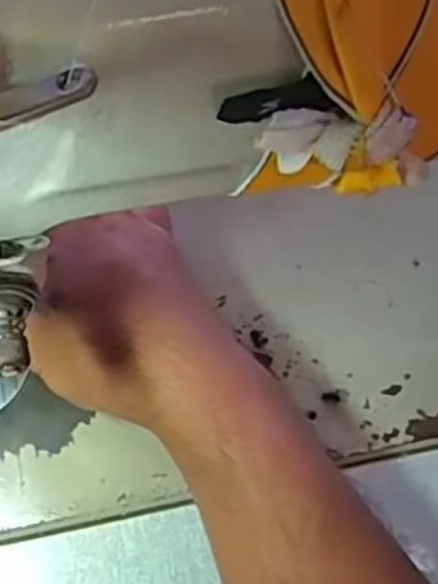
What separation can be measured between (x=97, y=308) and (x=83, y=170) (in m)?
0.11

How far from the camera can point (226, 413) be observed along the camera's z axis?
274mm

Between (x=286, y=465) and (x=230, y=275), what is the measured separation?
0.401 ft

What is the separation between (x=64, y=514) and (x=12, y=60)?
216 mm

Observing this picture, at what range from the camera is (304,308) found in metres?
0.37

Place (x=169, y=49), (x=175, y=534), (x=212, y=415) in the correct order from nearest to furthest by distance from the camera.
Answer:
(x=169, y=49) → (x=212, y=415) → (x=175, y=534)

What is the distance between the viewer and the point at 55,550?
1.020 ft

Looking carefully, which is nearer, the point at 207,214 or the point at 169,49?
the point at 169,49

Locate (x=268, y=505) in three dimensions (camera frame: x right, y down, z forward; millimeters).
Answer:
(16, 72, 262)

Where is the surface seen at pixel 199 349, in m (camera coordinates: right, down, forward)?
(-0.007, 0.021, 0.287)

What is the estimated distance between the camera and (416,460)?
34.2 cm

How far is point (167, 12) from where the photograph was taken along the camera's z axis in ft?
0.52

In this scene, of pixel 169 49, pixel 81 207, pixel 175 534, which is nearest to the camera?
pixel 169 49

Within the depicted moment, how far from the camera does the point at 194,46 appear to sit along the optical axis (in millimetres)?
165

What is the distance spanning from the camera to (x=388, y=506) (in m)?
0.33

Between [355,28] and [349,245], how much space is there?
0.22 meters

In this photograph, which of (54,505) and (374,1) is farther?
(54,505)

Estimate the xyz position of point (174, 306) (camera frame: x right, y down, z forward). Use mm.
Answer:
(-17, 6, 295)

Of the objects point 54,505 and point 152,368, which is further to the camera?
point 54,505

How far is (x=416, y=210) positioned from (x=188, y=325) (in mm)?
157

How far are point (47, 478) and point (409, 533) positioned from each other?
151 mm

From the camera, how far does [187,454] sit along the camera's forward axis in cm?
27.5

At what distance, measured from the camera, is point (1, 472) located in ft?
1.06
